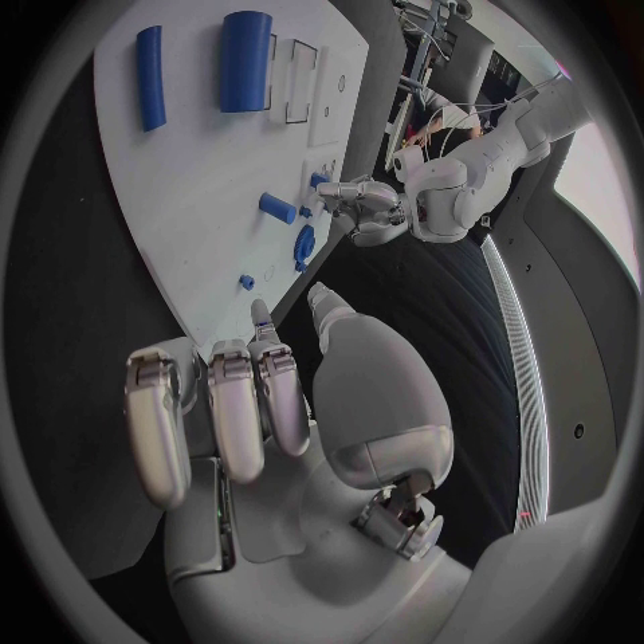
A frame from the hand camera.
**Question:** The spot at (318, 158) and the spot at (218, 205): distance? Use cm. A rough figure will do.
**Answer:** About 18cm.

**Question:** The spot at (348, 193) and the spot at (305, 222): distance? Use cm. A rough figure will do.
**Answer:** About 11cm.

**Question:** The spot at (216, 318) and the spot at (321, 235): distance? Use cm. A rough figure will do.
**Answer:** About 32cm.

